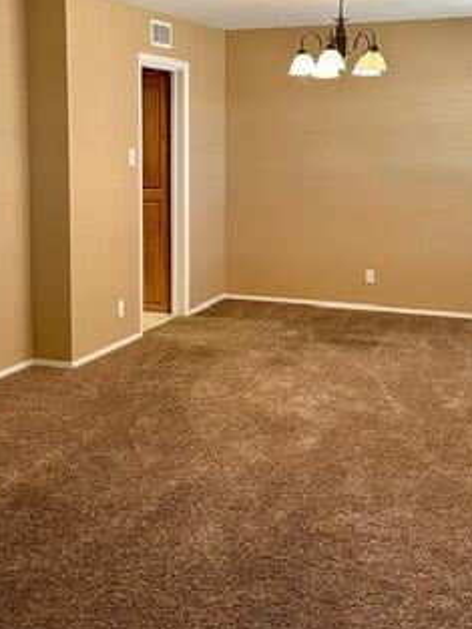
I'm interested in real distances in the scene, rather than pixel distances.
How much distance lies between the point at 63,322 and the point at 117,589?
291 centimetres

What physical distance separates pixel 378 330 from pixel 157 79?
2.66m

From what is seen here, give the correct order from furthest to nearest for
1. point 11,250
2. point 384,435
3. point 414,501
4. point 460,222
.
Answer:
point 460,222
point 11,250
point 384,435
point 414,501

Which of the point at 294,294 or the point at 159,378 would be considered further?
the point at 294,294

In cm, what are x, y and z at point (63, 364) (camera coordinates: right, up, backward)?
(-111, -32, -594)

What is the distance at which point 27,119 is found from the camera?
18.7 ft

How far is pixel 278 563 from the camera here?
3.40m

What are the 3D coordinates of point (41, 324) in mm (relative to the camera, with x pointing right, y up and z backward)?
(-1261, -62, -5957)

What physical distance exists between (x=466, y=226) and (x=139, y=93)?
9.40 feet

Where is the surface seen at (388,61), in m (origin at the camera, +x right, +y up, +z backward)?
(1.26, 2.08, -7.46)

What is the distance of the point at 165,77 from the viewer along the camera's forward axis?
23.9 ft

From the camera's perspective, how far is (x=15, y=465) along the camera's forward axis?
14.2ft

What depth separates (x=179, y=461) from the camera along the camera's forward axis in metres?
4.39

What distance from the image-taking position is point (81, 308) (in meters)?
5.97

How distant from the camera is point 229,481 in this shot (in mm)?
4167

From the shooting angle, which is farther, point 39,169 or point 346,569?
point 39,169

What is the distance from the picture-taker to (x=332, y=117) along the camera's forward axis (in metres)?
7.74

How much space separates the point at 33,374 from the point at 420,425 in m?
2.39

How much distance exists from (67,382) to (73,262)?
2.53 ft

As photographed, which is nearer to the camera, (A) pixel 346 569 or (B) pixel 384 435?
(A) pixel 346 569

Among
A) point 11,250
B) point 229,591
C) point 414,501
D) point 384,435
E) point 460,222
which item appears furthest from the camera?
point 460,222

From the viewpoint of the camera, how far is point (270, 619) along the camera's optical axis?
3.03 metres

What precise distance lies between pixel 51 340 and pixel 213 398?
4.08 ft
